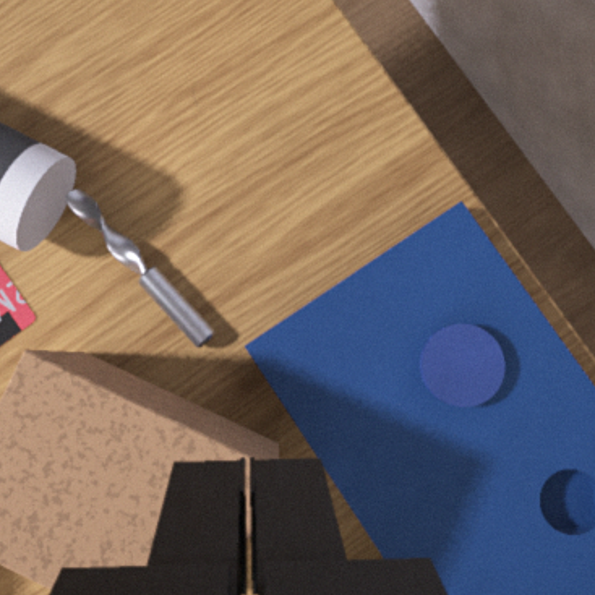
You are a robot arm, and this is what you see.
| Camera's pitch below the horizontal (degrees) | 85 |
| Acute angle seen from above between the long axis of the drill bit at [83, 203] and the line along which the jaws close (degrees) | 48 |
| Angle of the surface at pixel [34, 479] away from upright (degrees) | 90 |
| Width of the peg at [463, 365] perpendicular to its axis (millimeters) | 39 |
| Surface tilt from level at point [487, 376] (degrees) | 0 |
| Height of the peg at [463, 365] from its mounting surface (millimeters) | 7 |
